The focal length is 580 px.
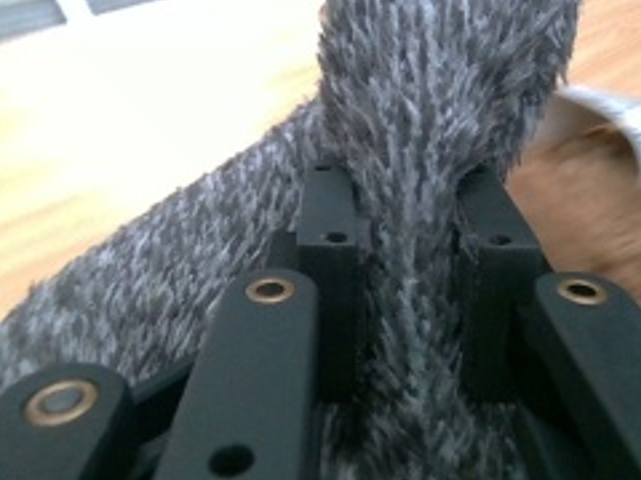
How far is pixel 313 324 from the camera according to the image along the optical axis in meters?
0.071

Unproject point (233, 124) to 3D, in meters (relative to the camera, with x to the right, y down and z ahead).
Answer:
(-0.052, -0.070, 0.349)

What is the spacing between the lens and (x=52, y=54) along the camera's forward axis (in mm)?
390

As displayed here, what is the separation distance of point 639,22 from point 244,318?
48.7 centimetres

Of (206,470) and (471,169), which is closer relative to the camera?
(206,470)

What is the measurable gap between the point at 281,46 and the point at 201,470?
1.262 ft

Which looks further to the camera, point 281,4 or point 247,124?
point 281,4

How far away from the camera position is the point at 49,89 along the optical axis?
366 millimetres

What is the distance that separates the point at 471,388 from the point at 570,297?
2.2 cm

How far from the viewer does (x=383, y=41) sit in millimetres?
104

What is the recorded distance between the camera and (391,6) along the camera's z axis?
106 millimetres

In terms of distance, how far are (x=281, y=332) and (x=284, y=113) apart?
301 mm

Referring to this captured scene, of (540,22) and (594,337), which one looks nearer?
(594,337)

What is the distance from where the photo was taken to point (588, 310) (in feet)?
0.233

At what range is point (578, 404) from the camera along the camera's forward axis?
0.062 meters

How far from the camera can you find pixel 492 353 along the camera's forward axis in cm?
8.5

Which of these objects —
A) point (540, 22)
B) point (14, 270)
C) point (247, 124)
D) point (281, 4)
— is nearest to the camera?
point (540, 22)

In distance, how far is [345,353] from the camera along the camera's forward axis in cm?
8.7

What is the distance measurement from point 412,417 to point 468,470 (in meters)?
0.011

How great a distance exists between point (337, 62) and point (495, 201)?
0.136 feet

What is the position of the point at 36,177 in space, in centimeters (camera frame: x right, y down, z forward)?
(-15.2, -3.4, 31.9)

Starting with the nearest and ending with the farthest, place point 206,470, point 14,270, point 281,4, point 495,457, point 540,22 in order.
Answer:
1. point 206,470
2. point 495,457
3. point 540,22
4. point 14,270
5. point 281,4

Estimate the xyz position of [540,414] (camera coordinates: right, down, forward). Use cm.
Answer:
(2.9, 2.3, 7.4)
